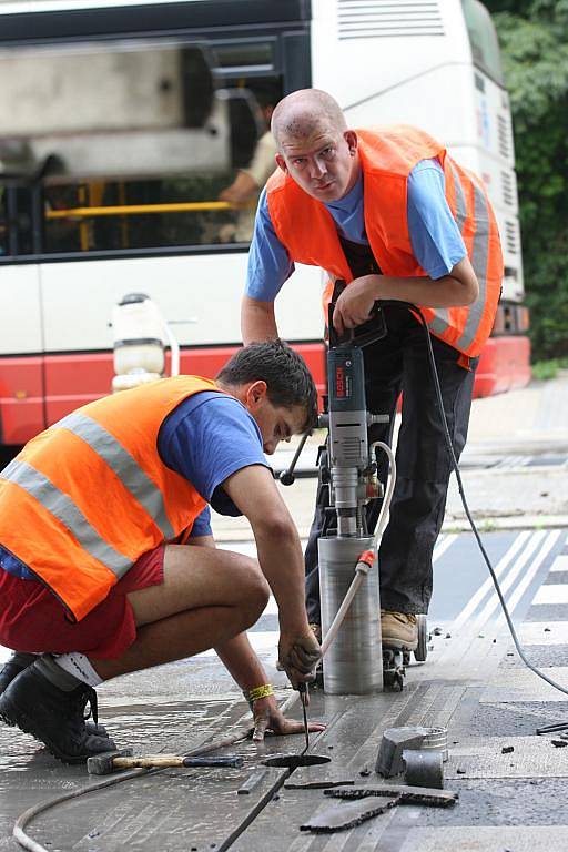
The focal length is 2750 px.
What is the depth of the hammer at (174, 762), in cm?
672.5
